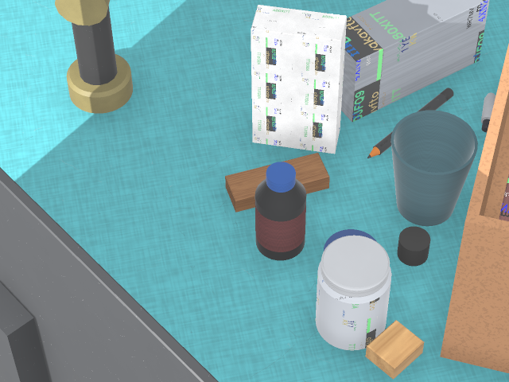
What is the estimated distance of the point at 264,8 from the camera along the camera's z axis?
1.375 m

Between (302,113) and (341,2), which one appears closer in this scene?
(302,113)

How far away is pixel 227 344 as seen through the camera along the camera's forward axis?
1.319m

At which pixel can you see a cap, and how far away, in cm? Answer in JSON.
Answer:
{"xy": [413, 246], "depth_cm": 136.2}

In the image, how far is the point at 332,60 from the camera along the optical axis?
1.367 m

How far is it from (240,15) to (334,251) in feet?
1.552

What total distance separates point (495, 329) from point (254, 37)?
1.288 ft

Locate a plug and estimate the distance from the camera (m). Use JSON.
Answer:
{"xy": [487, 111], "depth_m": 1.501}

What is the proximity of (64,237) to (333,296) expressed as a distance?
1.471 feet

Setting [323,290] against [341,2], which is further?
[341,2]

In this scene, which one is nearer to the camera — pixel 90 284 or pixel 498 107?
pixel 90 284

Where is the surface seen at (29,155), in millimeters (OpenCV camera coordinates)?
(-257, -40, 1484)

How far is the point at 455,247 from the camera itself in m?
1.394

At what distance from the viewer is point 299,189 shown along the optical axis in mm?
1331

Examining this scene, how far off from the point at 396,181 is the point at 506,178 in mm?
146

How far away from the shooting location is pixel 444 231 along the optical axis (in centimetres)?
140.8

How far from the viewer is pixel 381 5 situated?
58.72 inches

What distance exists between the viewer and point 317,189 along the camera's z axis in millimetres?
1441

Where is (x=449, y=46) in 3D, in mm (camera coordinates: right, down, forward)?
(228, -168, 1516)
